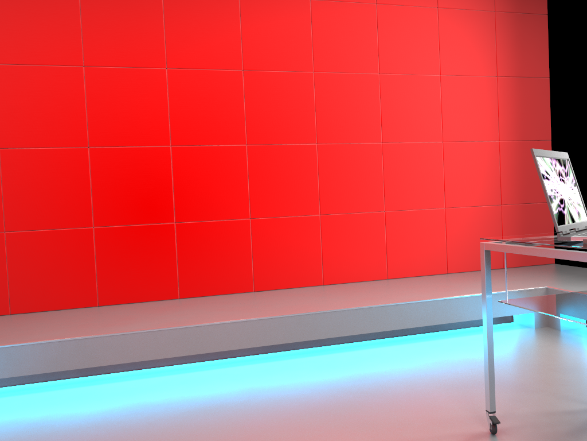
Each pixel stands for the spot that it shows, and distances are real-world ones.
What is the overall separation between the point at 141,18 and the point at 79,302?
183 cm

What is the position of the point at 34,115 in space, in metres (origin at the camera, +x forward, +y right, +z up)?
(3.08, -1.57, 0.64)

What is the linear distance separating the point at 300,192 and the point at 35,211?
5.54 feet

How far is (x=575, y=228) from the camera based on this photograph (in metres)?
1.61

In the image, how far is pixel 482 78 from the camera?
12.9ft

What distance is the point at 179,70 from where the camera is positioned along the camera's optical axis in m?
3.31

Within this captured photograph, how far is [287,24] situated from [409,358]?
2.32 meters

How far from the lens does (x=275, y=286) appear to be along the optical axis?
3.51 m

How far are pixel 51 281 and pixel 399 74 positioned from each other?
9.04 ft

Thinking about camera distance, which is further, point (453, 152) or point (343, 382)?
point (453, 152)

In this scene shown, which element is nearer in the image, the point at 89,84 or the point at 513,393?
the point at 513,393

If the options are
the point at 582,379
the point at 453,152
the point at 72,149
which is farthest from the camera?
the point at 453,152

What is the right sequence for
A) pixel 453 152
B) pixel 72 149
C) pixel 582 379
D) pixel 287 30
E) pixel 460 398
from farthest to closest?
pixel 453 152 > pixel 287 30 > pixel 72 149 > pixel 582 379 > pixel 460 398

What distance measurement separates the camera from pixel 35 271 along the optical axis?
3.10 m

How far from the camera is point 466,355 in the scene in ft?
8.78

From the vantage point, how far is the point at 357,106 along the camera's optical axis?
3.65m

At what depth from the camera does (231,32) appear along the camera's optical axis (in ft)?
11.1

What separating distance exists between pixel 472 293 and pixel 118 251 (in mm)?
2207

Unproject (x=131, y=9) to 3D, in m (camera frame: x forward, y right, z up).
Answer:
(3.22, -1.03, 1.33)

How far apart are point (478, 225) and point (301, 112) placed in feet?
5.40

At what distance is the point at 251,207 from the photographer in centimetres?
346

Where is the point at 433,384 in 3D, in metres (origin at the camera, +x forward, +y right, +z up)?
(2.29, 0.63, -0.74)

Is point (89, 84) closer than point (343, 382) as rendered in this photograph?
No
